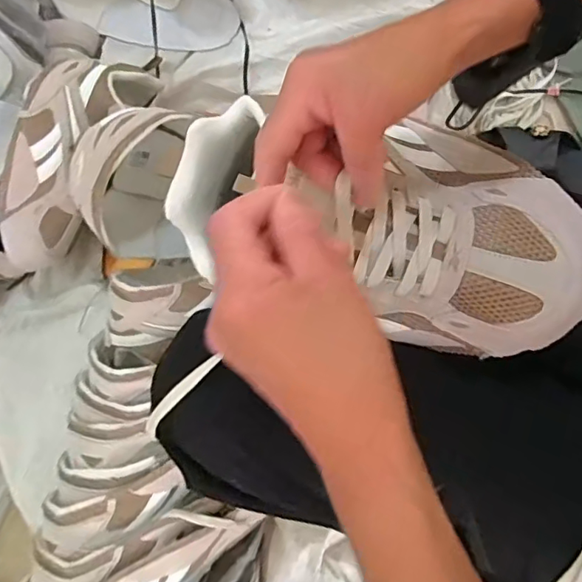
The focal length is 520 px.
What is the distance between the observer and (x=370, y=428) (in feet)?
0.67

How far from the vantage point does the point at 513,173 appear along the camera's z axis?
0.31 meters

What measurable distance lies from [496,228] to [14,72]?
0.62 m

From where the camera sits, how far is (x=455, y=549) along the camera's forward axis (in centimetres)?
21.0

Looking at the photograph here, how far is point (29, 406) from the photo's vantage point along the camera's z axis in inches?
29.01

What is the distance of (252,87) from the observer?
68.8 centimetres

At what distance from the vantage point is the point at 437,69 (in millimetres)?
229

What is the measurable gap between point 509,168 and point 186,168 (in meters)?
0.21

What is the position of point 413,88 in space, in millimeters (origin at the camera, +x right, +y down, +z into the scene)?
(61, -99, 232)

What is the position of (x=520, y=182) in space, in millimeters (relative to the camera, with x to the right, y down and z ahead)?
(147, -70, 305)

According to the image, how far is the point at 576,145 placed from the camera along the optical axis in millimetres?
606

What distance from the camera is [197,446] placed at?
1.139 ft

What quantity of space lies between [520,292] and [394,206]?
0.09 meters

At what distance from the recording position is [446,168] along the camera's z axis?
0.32m

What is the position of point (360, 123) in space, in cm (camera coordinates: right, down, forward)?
(3.5, -8.2, 23.8)
